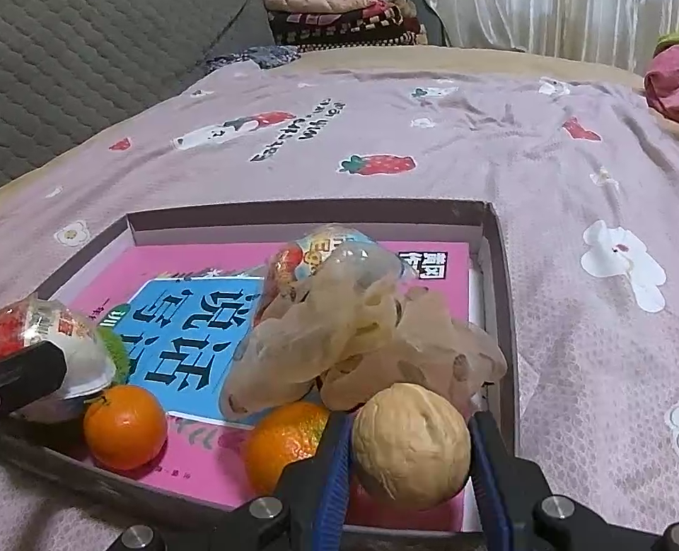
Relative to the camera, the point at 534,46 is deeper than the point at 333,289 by 80.7 inches.
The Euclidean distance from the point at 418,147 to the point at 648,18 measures 103.8 inches.
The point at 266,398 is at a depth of 5.5 inches.
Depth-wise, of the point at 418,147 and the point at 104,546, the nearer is the point at 104,546.
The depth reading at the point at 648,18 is 71.0 inches.
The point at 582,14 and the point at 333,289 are 108.5 inches apart.
